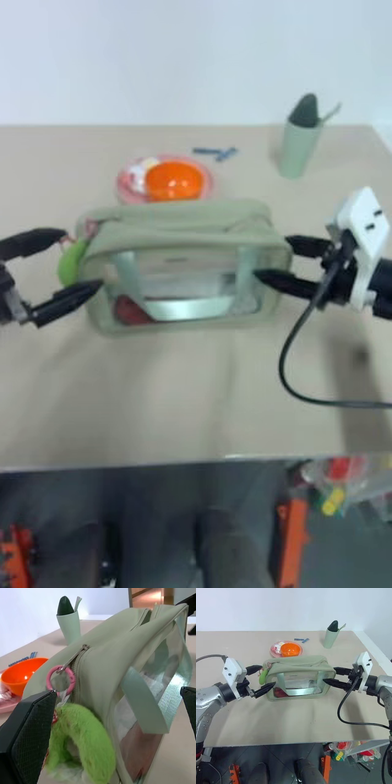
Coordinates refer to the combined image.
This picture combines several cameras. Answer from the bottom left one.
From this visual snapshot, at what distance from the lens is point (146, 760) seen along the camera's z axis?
0.701ft

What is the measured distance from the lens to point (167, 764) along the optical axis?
0.209 metres

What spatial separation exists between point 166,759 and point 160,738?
3.1 cm

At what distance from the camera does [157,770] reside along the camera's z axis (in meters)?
0.206

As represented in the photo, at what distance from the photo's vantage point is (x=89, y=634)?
167 millimetres

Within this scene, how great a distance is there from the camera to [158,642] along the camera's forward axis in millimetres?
170

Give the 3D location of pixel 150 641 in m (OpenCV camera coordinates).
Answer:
(0.047, -0.040, 0.158)

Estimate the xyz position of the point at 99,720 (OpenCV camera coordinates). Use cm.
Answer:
(0.1, 2.3, 12.0)

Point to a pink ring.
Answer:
(60, 677)

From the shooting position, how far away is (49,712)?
9.2cm

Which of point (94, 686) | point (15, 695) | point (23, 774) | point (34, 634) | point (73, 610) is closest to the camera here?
point (23, 774)

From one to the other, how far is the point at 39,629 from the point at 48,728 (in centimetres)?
76.3

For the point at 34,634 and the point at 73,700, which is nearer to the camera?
the point at 73,700

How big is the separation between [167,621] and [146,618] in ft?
0.101

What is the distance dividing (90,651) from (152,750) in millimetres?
157

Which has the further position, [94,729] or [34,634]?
[34,634]

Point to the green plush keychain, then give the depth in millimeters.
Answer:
(81, 744), 103 millimeters

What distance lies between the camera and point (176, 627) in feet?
0.668

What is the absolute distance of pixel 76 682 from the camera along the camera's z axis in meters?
0.130
